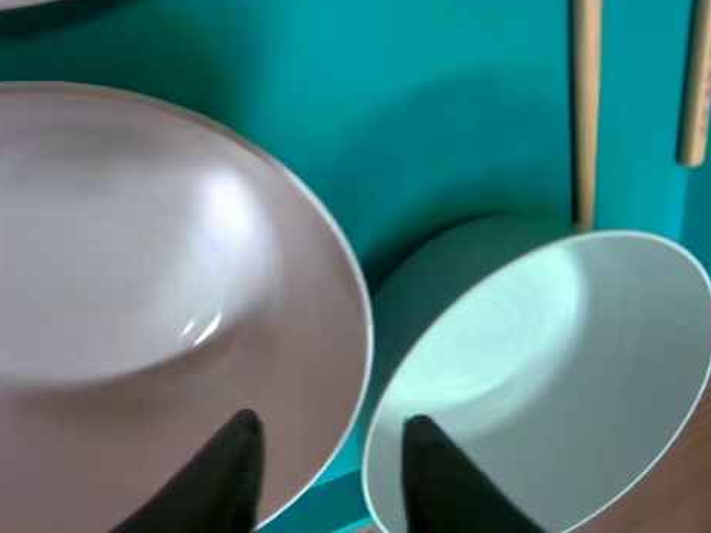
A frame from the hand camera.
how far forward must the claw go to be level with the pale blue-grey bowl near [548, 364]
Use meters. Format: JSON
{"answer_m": 0.091}
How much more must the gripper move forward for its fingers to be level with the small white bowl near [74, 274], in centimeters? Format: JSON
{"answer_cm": 4.8}
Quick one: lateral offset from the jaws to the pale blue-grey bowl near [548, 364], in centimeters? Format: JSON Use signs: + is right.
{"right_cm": 8.7}
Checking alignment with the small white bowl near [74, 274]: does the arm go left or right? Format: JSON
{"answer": "left"}
